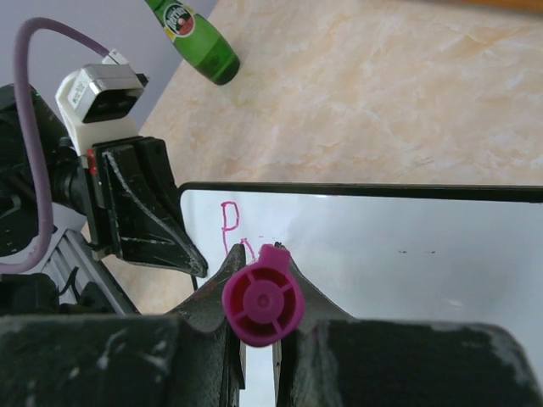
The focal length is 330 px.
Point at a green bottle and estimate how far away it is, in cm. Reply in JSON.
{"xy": [196, 39], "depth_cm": 48.9}
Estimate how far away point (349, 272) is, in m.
0.181
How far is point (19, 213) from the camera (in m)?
0.298
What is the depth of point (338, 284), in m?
0.188
